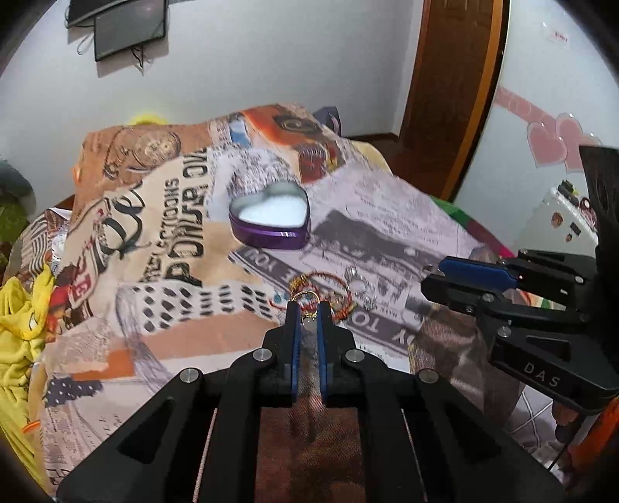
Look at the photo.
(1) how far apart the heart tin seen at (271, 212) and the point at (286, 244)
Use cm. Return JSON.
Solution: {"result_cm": 5.0}
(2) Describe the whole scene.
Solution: A cloth covered in printed words and pictures is spread over a surface in a room with pale walls and a brown door. A purple heart-shaped tin and some bracelets lie on it, with yellow fabric off to the left. Black gripper jaws reach in from the bottom, and another black gripper is at the right.
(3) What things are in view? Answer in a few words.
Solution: Heart-shaped tin, bracelets, printed cloth, yellow fabric, door, gripper arms
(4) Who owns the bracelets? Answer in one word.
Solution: Unknown
